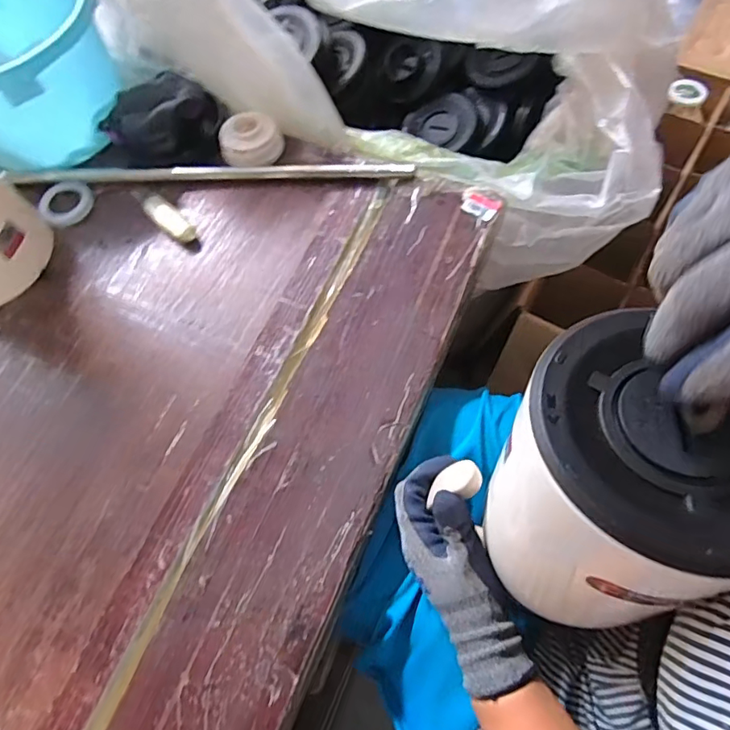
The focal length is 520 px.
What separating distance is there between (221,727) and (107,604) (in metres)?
0.130

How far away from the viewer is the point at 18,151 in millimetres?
589

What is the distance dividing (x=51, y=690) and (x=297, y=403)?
28.2cm

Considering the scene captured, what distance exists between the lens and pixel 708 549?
19.8 centimetres

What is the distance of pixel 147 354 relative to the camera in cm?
50.4

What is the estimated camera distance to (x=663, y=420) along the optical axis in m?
0.229

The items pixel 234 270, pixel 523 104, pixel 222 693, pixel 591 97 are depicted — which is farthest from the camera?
pixel 523 104

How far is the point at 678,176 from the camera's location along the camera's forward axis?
0.793 meters

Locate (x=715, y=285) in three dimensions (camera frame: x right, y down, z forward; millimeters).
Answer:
(128, -29, 186)

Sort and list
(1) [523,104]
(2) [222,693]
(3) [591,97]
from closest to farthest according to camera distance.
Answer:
(2) [222,693], (3) [591,97], (1) [523,104]

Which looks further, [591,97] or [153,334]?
[591,97]

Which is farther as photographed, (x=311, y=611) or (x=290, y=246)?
(x=290, y=246)

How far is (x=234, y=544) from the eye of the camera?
418 millimetres

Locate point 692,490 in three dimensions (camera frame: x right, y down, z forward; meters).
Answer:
(0.139, 0.053, 0.214)

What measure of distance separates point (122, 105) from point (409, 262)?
37.0 cm

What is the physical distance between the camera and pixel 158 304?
0.525 m

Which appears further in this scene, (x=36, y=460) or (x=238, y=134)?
(x=238, y=134)

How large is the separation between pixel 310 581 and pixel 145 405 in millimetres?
223

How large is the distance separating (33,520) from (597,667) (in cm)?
46.8

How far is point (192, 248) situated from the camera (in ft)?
1.848

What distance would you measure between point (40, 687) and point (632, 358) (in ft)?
1.526

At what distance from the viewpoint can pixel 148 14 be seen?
1.674 ft

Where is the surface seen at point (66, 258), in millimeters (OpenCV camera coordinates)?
(-325, -116, 571)
